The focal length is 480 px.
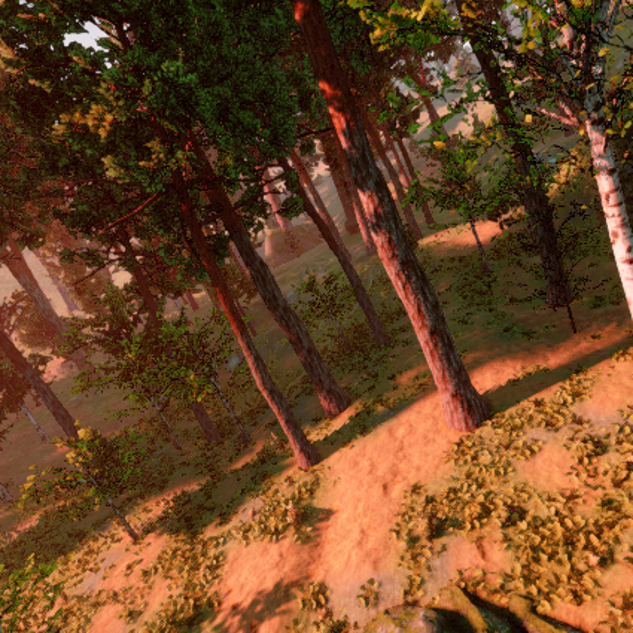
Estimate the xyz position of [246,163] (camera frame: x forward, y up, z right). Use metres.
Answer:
(21.47, 6.63, -2.88)

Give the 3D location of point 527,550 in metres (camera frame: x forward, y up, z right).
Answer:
(11.10, -5.82, 5.27)

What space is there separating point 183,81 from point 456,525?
554 inches

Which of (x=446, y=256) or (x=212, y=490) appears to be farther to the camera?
(x=446, y=256)

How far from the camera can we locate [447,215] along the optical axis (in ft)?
147

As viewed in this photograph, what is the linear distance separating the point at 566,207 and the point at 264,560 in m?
29.0

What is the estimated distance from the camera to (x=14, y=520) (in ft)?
94.4

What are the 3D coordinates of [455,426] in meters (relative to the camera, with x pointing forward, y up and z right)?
(16.40, -3.95, 5.00)

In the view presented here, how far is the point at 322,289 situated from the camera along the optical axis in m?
42.4

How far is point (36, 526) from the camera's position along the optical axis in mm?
27123

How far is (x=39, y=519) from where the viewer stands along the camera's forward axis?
27851 mm

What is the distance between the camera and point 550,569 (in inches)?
417

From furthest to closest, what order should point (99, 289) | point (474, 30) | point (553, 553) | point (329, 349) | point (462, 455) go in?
point (99, 289) → point (329, 349) → point (474, 30) → point (462, 455) → point (553, 553)

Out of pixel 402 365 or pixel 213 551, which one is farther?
pixel 402 365

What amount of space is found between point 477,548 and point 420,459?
14.2 ft

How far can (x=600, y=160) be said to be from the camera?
13.0 metres

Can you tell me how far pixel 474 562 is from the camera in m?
11.7

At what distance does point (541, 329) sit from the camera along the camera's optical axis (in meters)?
19.9

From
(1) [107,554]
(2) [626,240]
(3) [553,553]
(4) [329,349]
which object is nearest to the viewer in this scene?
(3) [553,553]

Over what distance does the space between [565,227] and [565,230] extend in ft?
2.13

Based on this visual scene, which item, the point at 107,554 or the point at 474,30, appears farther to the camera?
the point at 107,554

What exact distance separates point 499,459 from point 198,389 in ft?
44.7

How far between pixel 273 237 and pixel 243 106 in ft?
154
